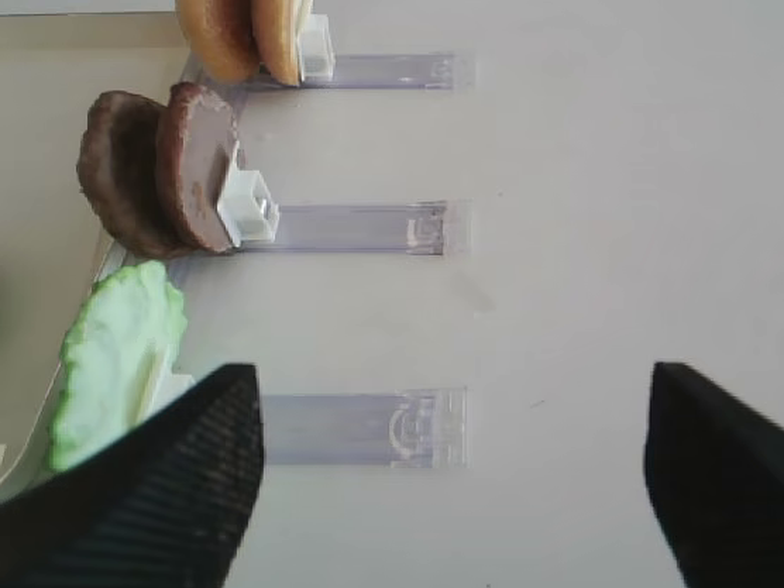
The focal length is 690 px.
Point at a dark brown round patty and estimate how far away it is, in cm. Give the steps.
Pixel: (199, 126)
Opposite edges: (191, 244), (200, 85)
Size in the image = √((200 − 191)² + (244 − 85)²) = 159 px
Physical size ≈ 8.1 cm
Depth = focal length × physical size / size in the image = 690 × 8.1 / 159 = 35.2 cm
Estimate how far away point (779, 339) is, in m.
0.359
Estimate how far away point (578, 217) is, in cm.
41.2
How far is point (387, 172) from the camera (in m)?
0.439
